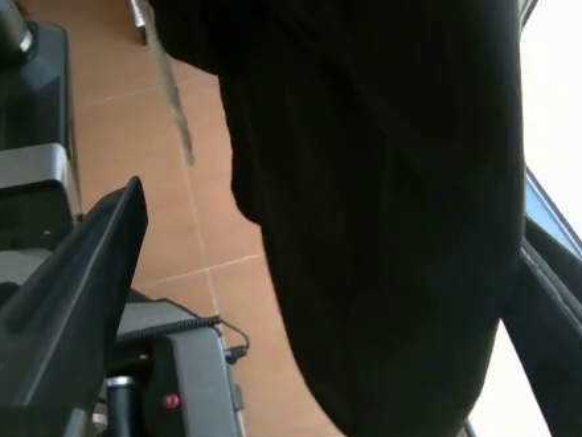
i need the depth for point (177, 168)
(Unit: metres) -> About 1.453 metres from the camera.
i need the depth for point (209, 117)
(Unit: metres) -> About 1.567 metres from the camera.
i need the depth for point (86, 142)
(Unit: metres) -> About 1.514 metres from the camera.
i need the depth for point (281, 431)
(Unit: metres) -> About 1.054 metres from the camera.
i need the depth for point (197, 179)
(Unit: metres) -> About 1.430 metres from the camera.
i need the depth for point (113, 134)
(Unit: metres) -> About 1.533 metres from the camera.
